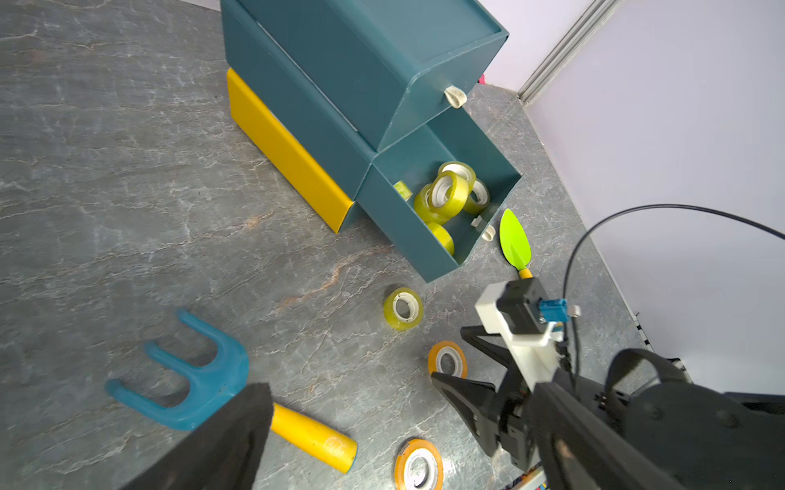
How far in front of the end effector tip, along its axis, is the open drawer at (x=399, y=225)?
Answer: 19.3 centimetres
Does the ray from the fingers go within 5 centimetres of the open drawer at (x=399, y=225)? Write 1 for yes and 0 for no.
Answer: 1
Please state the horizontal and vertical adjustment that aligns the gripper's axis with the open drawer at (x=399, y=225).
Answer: right by 0.4 centimetres; down by 2.5 centimetres
